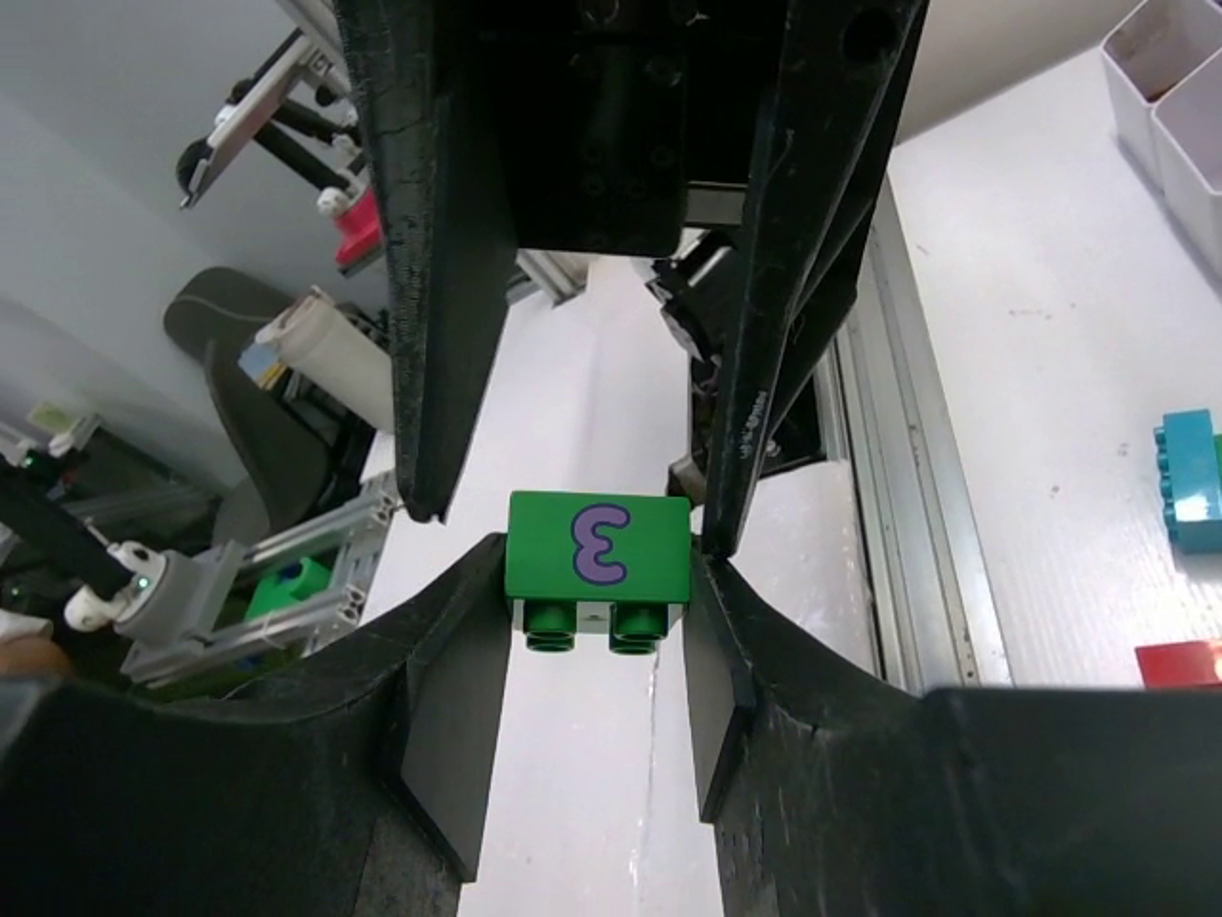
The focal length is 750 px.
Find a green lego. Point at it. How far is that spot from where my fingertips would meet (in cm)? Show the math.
Where the fingertips would meet: pixel (598, 549), depth ≈ 14.9 cm
Green lego: pixel (596, 562), depth ≈ 12.6 cm
Ahead = object depth − fingertip depth = 12.6 − 14.9 = -2.3 cm
Right of the fingertips ≈ 0.1 cm
Down from the fingertips ≈ -0.1 cm
Distance = √(ahead² + right² + down²) = √((-2.3)² + 0.1² + (-0.1)²) = 2.3 cm
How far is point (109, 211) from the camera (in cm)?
237.4
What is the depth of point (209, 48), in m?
2.107
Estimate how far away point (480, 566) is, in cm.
12.0
